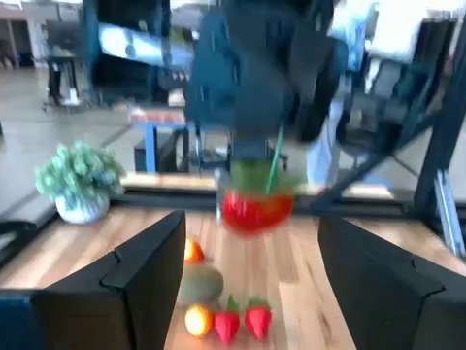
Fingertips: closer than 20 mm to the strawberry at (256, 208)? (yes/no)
yes

